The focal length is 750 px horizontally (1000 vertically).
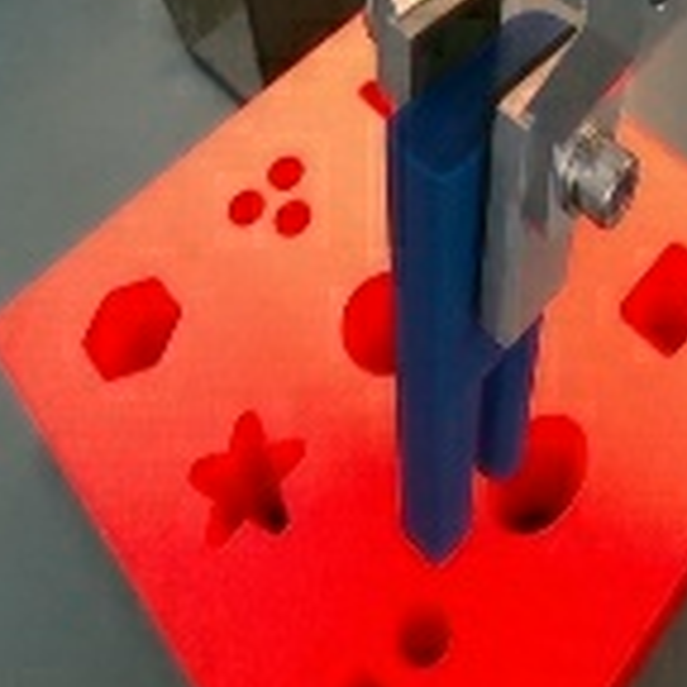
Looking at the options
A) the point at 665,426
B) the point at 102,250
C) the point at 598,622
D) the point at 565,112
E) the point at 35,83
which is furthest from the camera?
the point at 35,83

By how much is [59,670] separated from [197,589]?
8.3 centimetres

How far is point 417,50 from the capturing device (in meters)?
0.125

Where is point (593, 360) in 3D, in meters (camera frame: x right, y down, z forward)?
(0.086, 0.004, 0.249)

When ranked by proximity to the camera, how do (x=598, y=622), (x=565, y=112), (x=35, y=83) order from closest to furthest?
(x=565, y=112)
(x=598, y=622)
(x=35, y=83)

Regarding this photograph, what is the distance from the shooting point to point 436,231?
0.412 feet

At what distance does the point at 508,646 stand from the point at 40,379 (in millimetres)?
179

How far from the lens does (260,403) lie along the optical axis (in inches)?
10.26

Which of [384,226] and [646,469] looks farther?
[384,226]

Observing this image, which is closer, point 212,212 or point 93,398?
point 93,398

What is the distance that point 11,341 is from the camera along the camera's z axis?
28.9 centimetres

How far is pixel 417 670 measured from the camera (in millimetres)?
211

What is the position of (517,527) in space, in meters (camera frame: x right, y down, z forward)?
(0.062, 0.049, 0.261)

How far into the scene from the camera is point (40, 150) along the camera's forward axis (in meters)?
0.420

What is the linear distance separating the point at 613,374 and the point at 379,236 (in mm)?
96

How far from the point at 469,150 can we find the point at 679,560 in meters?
0.141

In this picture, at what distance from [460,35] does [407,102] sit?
0.013 m

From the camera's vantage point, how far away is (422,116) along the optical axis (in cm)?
12.7

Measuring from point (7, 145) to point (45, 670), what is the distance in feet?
0.759

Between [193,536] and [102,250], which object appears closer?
[193,536]

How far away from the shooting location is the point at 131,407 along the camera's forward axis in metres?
0.268

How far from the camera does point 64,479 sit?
12.56 inches

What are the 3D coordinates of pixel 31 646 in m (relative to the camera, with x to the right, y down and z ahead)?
(-0.115, 0.085, 0.286)
